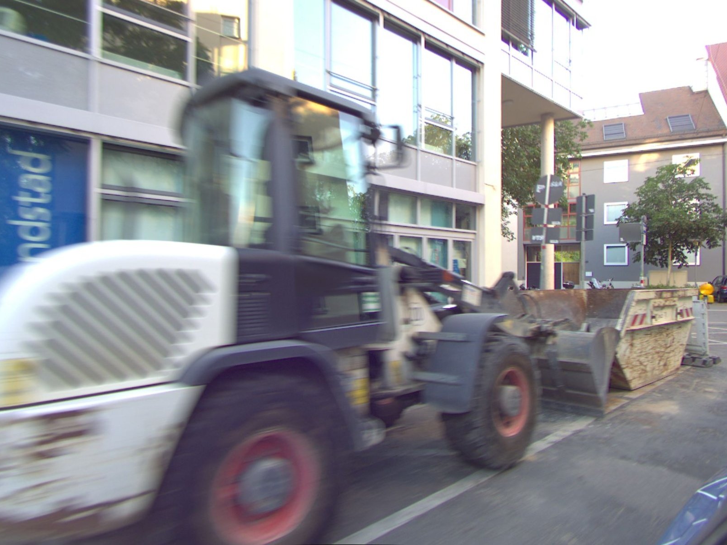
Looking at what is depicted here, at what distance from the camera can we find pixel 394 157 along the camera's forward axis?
296 centimetres

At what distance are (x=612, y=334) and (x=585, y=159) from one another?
3313 centimetres

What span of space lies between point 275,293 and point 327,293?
0.36 metres

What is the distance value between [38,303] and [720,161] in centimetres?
3848

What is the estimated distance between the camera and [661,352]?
6.53 meters

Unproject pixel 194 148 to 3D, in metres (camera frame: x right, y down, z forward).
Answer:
(-1.08, -0.76, 2.82)

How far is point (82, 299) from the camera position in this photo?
1792 millimetres

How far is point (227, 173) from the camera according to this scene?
2.74 metres

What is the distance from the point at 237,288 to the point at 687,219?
93.7 feet

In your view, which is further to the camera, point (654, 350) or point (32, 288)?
point (654, 350)

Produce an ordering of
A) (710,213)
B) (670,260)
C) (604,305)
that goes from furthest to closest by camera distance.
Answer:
(670,260), (710,213), (604,305)

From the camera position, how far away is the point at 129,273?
6.33ft

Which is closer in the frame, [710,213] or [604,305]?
[604,305]

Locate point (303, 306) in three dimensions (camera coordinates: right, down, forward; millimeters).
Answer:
(-450, 240, 3286)

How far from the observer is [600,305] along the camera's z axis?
8.79 metres

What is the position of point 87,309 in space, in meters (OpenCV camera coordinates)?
(-1.11, 0.14, 1.77)

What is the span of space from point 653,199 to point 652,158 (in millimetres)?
7383

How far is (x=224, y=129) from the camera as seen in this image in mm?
2613

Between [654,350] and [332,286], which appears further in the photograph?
[654,350]

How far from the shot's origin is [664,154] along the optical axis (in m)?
31.8

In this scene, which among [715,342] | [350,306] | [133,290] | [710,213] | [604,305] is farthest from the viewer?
[710,213]

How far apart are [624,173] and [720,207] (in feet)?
38.4

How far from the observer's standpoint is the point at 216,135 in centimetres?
318
